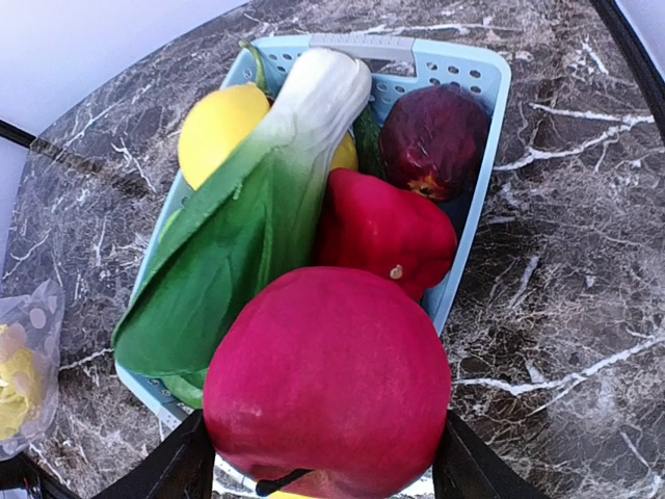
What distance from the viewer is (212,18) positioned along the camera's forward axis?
0.458 metres

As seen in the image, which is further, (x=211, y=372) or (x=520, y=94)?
(x=520, y=94)

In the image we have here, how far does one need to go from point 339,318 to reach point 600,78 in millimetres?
318

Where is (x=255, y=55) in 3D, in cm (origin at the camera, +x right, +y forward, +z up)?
(-5.4, 25.2, 15.5)

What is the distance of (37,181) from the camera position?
1.894 feet

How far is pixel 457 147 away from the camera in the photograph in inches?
7.43

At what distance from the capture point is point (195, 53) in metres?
0.427

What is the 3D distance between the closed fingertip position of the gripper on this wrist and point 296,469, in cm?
1.6

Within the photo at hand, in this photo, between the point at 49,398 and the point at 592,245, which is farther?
the point at 49,398

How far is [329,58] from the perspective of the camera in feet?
0.707

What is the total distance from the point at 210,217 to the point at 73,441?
0.480m

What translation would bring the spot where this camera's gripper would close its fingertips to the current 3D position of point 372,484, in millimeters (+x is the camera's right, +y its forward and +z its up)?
(12, -16, -8)

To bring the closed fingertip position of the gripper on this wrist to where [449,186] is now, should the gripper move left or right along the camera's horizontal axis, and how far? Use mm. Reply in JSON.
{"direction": "right", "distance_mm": 71}

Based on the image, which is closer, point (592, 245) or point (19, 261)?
point (592, 245)

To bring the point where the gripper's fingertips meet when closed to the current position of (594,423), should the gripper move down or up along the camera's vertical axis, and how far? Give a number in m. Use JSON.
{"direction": "down", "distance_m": 0.067}

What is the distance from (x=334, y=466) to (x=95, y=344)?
1.403 feet

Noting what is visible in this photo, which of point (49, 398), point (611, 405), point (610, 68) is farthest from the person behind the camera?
point (49, 398)

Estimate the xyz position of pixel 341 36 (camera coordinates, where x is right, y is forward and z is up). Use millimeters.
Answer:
(13, 225, 153)

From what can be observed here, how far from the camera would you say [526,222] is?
227 mm

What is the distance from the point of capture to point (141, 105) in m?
0.449

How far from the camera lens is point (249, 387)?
2.99 inches

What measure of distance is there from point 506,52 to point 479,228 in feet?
0.562

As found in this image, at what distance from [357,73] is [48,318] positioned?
19.29 inches

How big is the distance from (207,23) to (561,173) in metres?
0.503

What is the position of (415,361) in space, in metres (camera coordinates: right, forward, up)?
(0.023, 0.083, -0.027)

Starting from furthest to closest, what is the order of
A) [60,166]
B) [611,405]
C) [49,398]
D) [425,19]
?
1. [60,166]
2. [49,398]
3. [425,19]
4. [611,405]

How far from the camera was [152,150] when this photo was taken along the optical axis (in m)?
0.408
